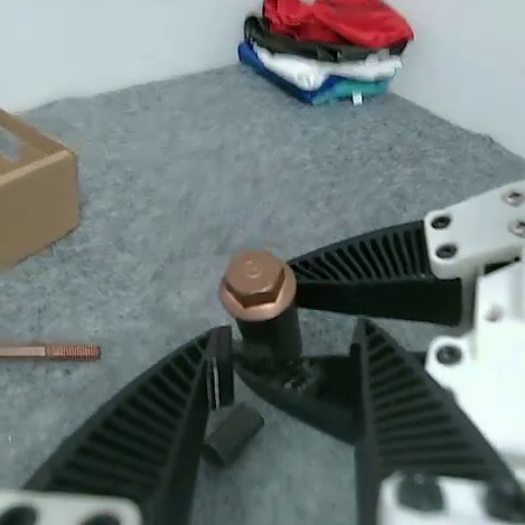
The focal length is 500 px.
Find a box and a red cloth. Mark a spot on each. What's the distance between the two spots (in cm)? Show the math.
Box: pixel (16, 203), depth ≈ 32.4 cm
Red cloth: pixel (347, 15), depth ≈ 65.5 cm
Gap in the image plane ≈ 38.5 cm
Depth gap = 65.5 − 32.4 = 33.1 cm
Total distance = √(gap in the image plane² + depth gap²) = √(38.5² + 33.1²) = 50.8 cm
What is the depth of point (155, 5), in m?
0.56
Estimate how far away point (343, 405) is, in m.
0.14
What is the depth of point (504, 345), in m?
0.11
